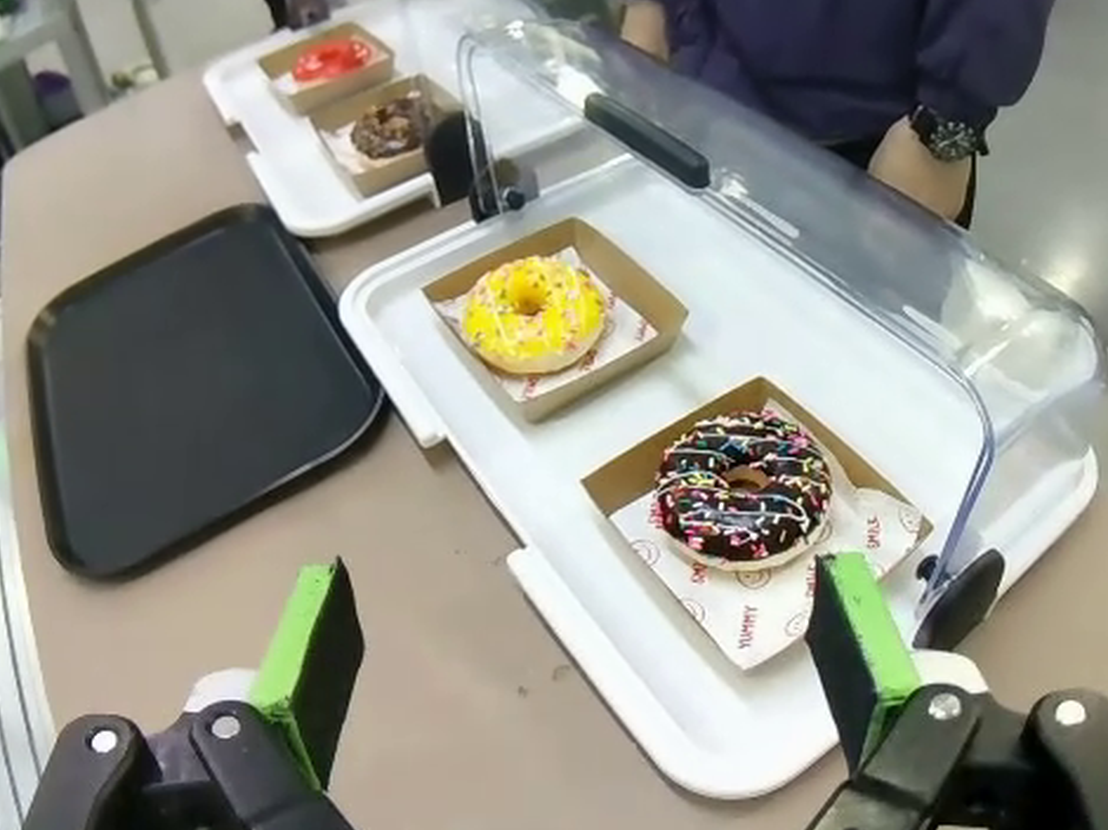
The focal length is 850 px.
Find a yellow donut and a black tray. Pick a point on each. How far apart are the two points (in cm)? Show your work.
Yellow donut: pixel (533, 314), depth ≈ 57.0 cm
Black tray: pixel (199, 378), depth ≈ 57.6 cm
Offset across the image ≈ 26.1 cm
Depth offset = 57.6 − 57.0 = 0.6 cm
Distance = √(offset across the image² + depth offset²) = √(26.1² + 0.6²) = 26.1 cm
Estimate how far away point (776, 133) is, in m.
0.423
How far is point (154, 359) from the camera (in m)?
0.593
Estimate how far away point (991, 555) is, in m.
0.357
